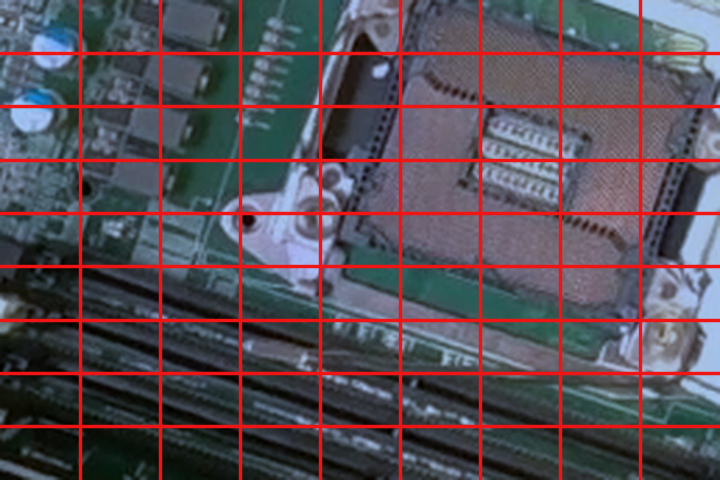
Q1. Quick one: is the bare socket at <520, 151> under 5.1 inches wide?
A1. yes

